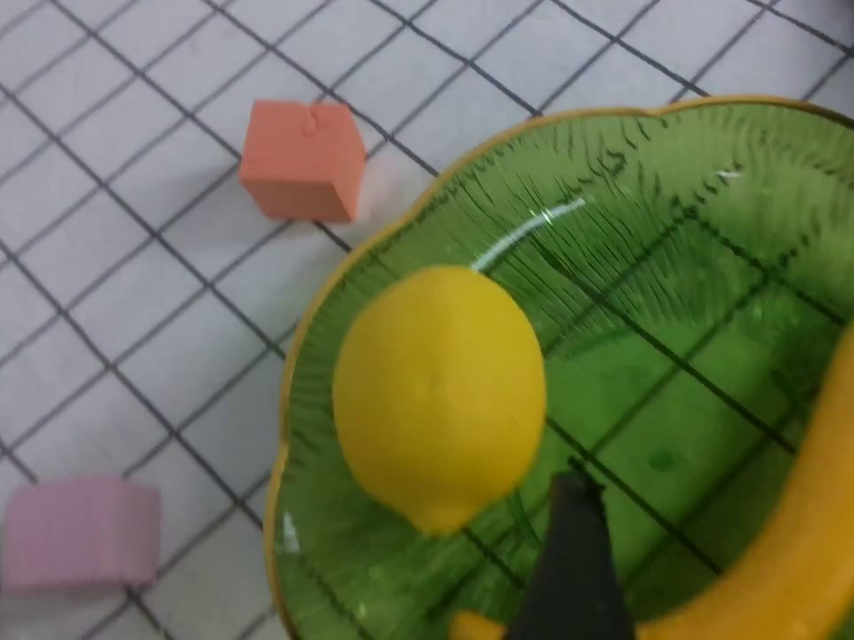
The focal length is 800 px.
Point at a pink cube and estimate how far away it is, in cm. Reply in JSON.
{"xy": [77, 533], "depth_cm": 25.4}
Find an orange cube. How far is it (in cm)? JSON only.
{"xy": [302, 160], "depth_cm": 29.1}
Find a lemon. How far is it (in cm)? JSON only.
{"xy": [438, 392], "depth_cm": 22.6}
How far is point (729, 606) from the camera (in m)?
0.23
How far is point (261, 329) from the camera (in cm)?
29.5
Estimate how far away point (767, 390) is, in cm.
26.7
